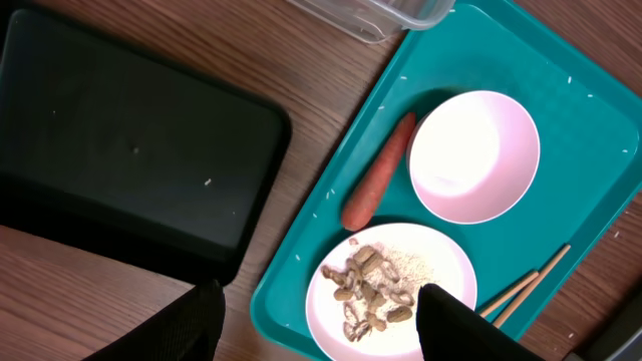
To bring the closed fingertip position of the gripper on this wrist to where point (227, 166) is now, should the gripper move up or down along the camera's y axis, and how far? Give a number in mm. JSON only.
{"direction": "up", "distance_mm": 48}

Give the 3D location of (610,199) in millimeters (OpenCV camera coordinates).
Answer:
(316, 19, 354)

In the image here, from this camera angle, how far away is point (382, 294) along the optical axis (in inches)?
13.63

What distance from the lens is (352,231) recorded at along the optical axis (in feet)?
1.128

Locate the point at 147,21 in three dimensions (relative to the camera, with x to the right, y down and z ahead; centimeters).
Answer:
(-15.4, -14.2, 28.6)

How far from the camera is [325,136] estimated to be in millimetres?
323

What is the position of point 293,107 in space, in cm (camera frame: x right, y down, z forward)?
(-2.8, -7.1, 31.4)

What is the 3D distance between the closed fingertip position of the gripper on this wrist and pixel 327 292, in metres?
0.272

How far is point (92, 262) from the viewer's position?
334 mm

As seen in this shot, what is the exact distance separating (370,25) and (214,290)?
268 mm

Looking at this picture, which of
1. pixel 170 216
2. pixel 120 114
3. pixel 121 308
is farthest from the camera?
pixel 121 308

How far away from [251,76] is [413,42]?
155 mm

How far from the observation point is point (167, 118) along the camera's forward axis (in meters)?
0.304

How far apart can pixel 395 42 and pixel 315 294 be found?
0.267 metres

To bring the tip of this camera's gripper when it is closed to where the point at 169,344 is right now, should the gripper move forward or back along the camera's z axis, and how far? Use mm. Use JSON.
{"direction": "back", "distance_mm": 32}

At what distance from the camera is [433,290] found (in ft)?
0.286

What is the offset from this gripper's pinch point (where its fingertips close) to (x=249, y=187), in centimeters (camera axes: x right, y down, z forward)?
(-7.2, -2.8, 23.0)

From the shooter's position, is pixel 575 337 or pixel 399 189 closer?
pixel 399 189

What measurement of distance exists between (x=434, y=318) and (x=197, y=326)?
0.058m

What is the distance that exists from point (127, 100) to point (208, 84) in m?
0.075

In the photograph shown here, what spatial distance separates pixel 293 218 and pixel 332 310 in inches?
4.46

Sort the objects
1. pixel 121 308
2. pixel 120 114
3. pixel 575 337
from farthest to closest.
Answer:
1. pixel 575 337
2. pixel 121 308
3. pixel 120 114

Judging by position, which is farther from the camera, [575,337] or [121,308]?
[575,337]

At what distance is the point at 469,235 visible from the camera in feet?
1.173

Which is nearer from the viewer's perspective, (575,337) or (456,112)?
(456,112)

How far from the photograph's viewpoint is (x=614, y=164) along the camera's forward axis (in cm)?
35.0

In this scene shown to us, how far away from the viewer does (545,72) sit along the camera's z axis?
321 millimetres
